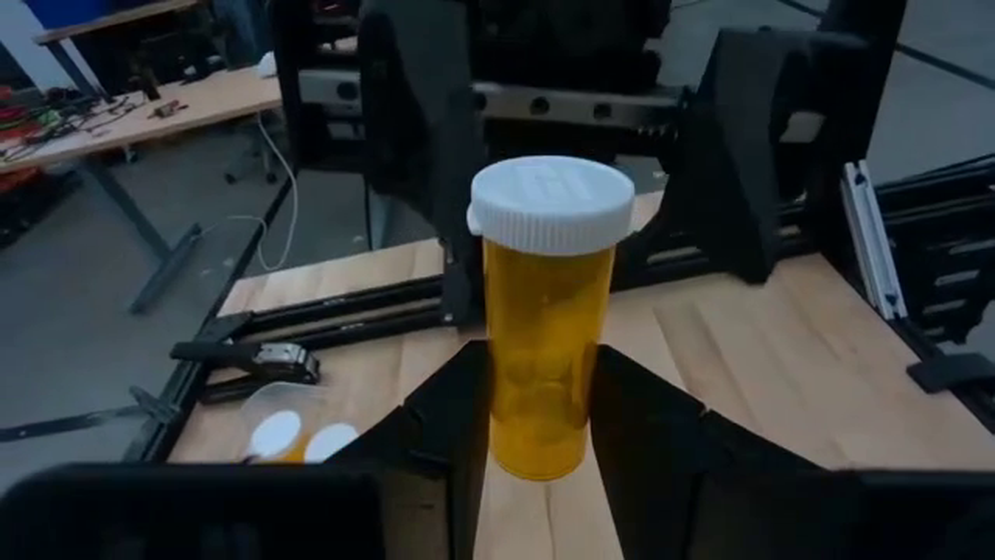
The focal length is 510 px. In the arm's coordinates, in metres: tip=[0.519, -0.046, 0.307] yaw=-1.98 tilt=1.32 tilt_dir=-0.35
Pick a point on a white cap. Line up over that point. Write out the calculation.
White cap: at (551, 201)
Where the gripper would land: (547, 372)
Error right in the picture ≈ 0.008 m
Error up in the picture ≈ -0.010 m, ignoring height (the point only appears above the landing spot because of the viewpoint)
Picture right, in the arm's axes = (cos(yaw), sin(yaw)) = (cos(-1.98), sin(-1.98)) = (-0.398, -0.917)
Picture up, in the arm's axes = (-sin(yaw), cos(yaw)) = (0.917, -0.398)
Move = error right * picture right + error up * picture up = 0.008 * (-0.398, -0.917) + (-0.010) * (0.917, -0.398) = (-0.012, -0.003) m
New position = tip + move = (0.519, -0.046) + (-0.012, -0.003) = (0.507, -0.049) m
Length of the move = sqrt((-0.012)^2 + (-0.003)^2) = 0.012 m
Already lined up (within 0.02 m)? 0.012 < 0.02, so yes
